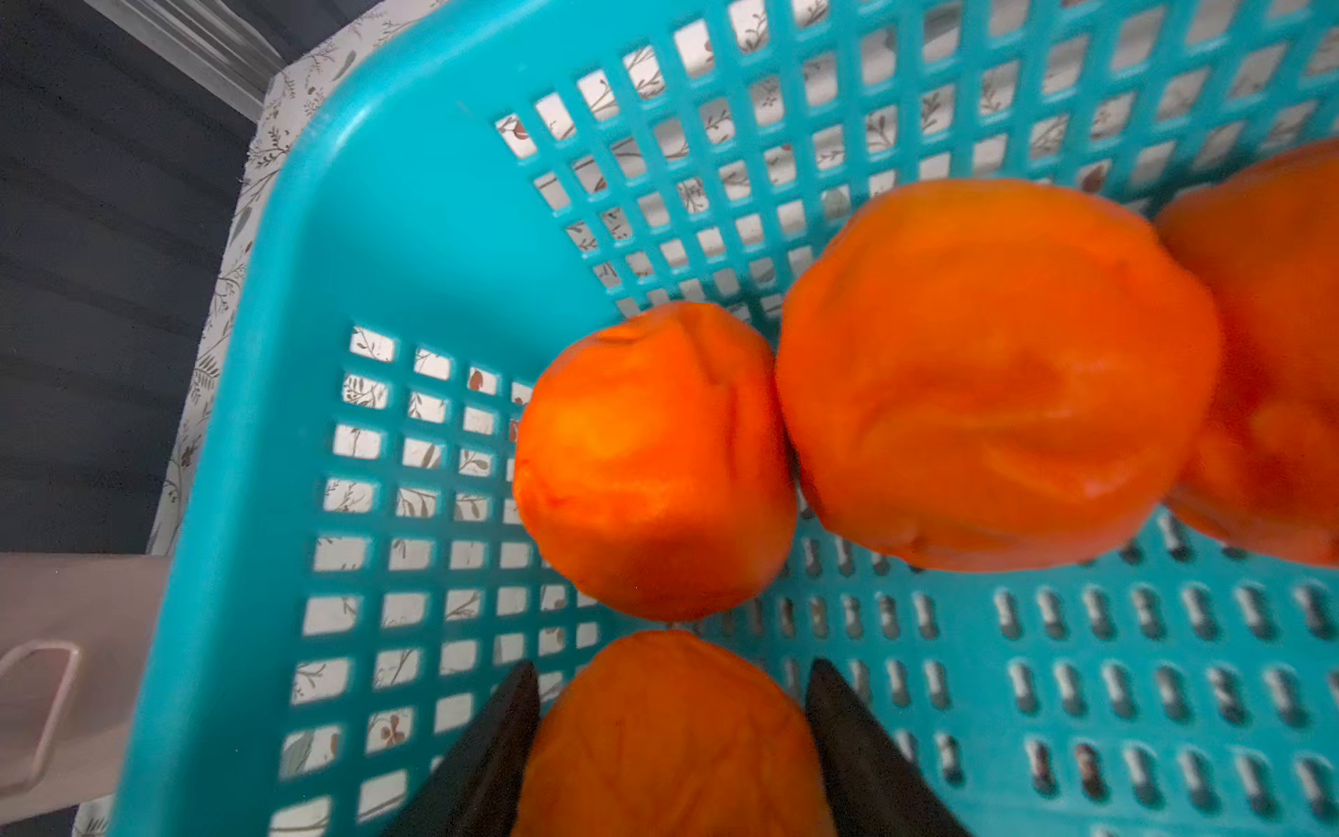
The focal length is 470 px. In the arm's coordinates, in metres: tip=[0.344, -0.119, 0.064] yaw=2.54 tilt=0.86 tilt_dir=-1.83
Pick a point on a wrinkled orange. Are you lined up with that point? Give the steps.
Wrinkled orange: at (671, 755)
Going straight down, the gripper lands at: (670, 683)
Error right in the image ≈ 0.010 m
Error up in the image ≈ -0.005 m
Image right, in the arm's axes = (cos(yaw), sin(yaw)) = (cos(2.54), sin(2.54)) = (-0.824, 0.566)
Image up, in the arm's axes = (-sin(yaw), cos(yaw)) = (-0.566, -0.824)
Move = error right × image right + error up × image up = 0.010 × (-0.824, 0.566) + (-0.005) × (-0.566, -0.824) = (-0.005, 0.010) m
Target = tip + move = (0.344, -0.119) + (-0.005, 0.010) = (0.339, -0.109) m
Length of the move = √((-0.005)² + 0.010²) = 0.011 m
Lined up (within 0.02 m)? 0.011 < 0.02, so yes
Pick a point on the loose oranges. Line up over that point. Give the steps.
Loose oranges: at (999, 378)
Going straight down, the gripper lands at: (670, 683)
Error right in the image ≈ 0.060 m
Error up in the image ≈ 0.043 m
Image right, in the arm's axes = (cos(yaw), sin(yaw)) = (cos(2.54), sin(2.54)) = (-0.824, 0.566)
Image up, in the arm's axes = (-sin(yaw), cos(yaw)) = (-0.566, -0.824)
Move = error right × image right + error up × image up = 0.060 × (-0.824, 0.566) + 0.043 × (-0.566, -0.824) = (-0.074, -0.001) m
Target = tip + move = (0.344, -0.119) + (-0.074, -0.001) = (0.270, -0.120) m
Length of the move = √((-0.074)² + (-0.001)²) = 0.074 m
Lined up to begin with (within 0.02 m)? 0.074 ≥ 0.02, so no
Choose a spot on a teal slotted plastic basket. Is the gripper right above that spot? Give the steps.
Teal slotted plastic basket: at (238, 434)
Going straight down, the gripper lands at: (670, 683)
Error right in the image ≈ -0.059 m
Error up in the image ≈ 0.041 m
Image right, in the arm's axes = (cos(yaw), sin(yaw)) = (cos(2.54), sin(2.54)) = (-0.824, 0.566)
Image up, in the arm's axes = (-sin(yaw), cos(yaw)) = (-0.566, -0.824)
Move = error right × image right + error up × image up = -0.059 × (-0.824, 0.566) + 0.041 × (-0.566, -0.824) = (0.025, -0.067) m
Target = tip + move = (0.344, -0.119) + (0.025, -0.067) = (0.369, -0.186) m
Length of the move = √(0.025² + (-0.067)²) = 0.072 m
Lined up (within 0.02 m)? 0.072 ≥ 0.02, so no
